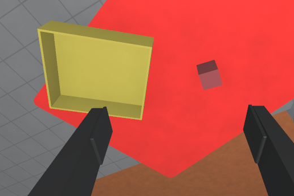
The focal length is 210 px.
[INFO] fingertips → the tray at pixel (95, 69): 26.9 cm.
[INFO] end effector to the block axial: 18.6 cm.
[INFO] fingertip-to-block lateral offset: 5.3 cm to the right.
